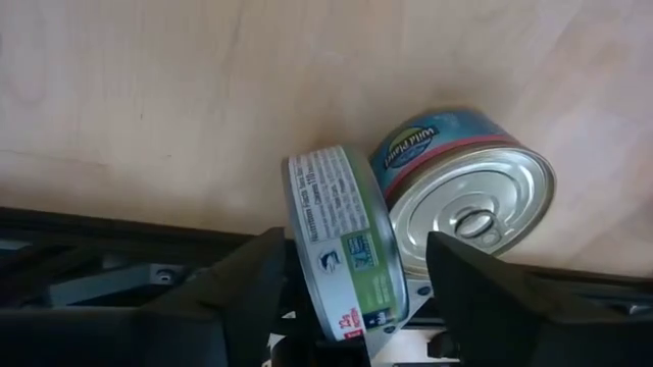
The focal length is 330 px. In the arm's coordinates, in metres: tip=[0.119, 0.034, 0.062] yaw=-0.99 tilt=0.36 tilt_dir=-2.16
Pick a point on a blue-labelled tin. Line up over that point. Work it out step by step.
Blue-labelled tin: pixel (469, 189)
Going straight down, the gripper lands at: (360, 236)
Gap right in the picture ≈ 0.057 m
Gap up in the picture ≈ -0.011 m (measured parallel to the ground, though from here the point appears above the landing spot)
Picture right, in the arm's axes = (cos(yaw), sin(yaw)) = (cos(-0.99), sin(-0.99)) = (0.549, -0.836)
Picture up, in the arm's axes = (-sin(yaw), cos(yaw)) = (0.836, 0.549)
Move = gap right × picture right + gap up × picture up = 0.057 × (0.549, -0.836) + (-0.011) × (0.836, 0.549) = (0.022, -0.054) m
Target = tip + move = (0.119, 0.034) + (0.022, -0.054) = (0.141, -0.020) m
Length of the move = √(0.022² + (-0.054)²) = 0.058 m
Already lined up (within 0.02 m)? 0.058 ≥ 0.02, so no
